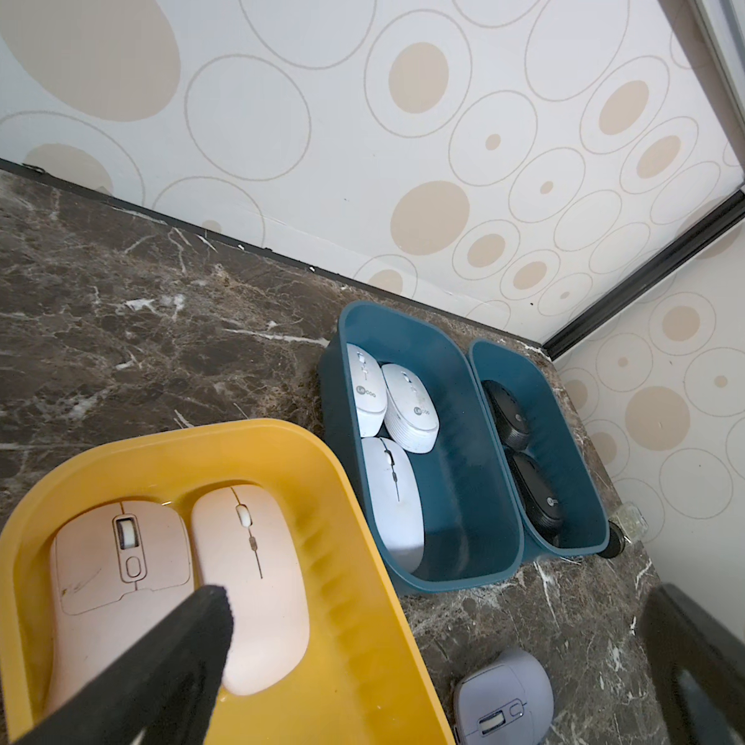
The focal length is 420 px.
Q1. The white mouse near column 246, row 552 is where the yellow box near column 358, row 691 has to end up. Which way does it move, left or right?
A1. left

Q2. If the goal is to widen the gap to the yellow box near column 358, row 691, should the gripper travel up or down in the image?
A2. up

